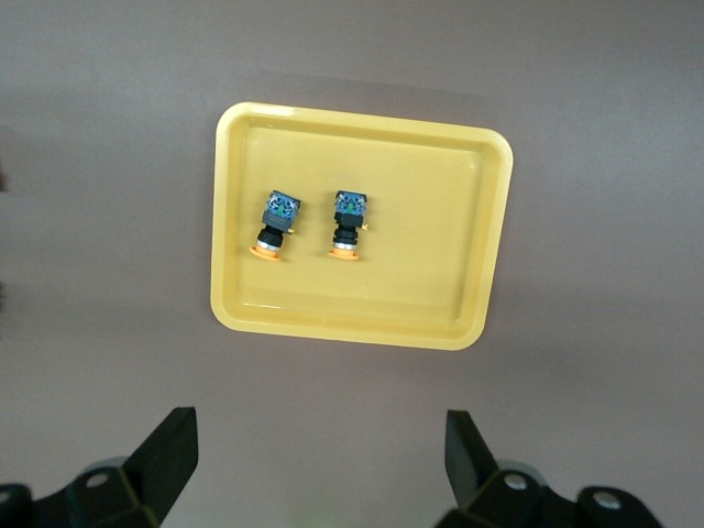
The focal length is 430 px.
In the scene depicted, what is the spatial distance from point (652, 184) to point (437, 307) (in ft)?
0.994

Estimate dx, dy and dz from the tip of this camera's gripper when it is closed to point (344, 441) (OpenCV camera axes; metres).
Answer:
(-0.003, 0.183, 0.422)

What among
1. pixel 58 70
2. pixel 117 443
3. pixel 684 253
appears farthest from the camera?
pixel 117 443

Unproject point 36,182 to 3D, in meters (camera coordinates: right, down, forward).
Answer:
(-0.382, -0.100, 0.506)

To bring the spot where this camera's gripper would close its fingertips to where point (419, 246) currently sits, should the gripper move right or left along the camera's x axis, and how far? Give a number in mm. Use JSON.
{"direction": "right", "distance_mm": 91}

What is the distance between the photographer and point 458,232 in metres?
0.527

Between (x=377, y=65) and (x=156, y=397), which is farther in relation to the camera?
(x=156, y=397)

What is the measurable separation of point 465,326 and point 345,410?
0.198 m

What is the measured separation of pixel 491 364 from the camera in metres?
0.564

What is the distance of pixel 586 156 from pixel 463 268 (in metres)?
0.198

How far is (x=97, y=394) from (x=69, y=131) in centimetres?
33.9

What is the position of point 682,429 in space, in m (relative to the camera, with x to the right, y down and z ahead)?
(0.457, 0.229, 0.589)

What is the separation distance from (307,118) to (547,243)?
32.9 cm

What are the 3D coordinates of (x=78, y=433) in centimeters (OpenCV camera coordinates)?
(-38.0, 23.2, 58.0)

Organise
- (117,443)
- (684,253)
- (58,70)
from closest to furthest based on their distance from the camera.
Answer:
(58,70)
(684,253)
(117,443)

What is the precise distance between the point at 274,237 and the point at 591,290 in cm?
40.6

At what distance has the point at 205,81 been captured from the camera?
1.594 ft

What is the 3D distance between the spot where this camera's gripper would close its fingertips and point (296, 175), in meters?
0.389

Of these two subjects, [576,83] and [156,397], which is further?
[156,397]

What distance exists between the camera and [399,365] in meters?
0.563

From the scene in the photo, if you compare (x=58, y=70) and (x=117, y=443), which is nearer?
(x=58, y=70)

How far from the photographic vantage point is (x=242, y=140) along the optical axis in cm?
49.6

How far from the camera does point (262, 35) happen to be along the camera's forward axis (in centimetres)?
47.6

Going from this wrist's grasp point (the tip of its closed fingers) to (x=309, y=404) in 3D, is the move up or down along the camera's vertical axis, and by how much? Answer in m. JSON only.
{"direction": "down", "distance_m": 0.127}

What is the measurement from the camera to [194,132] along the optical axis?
0.498 meters

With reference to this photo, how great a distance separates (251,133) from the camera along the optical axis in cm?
49.8

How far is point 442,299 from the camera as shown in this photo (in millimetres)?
546
